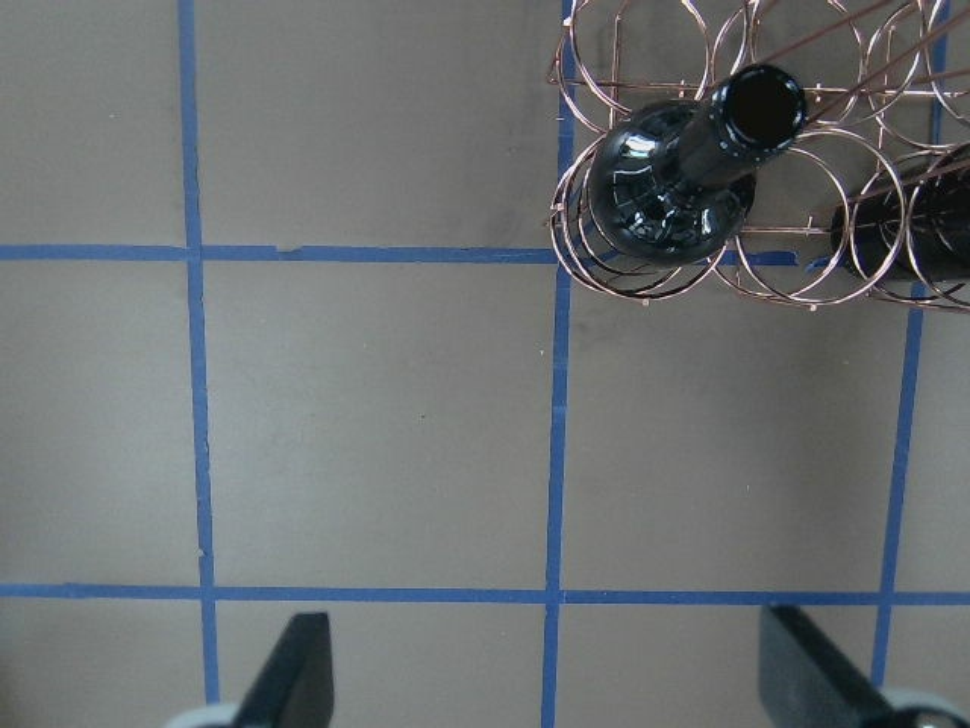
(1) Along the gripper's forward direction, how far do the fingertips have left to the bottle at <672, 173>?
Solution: About 4.8 inches
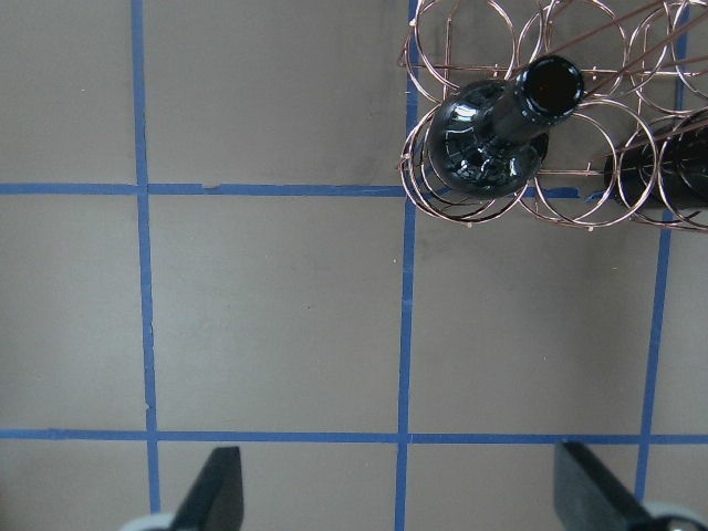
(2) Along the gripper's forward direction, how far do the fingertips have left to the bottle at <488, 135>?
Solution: About 4.9 inches
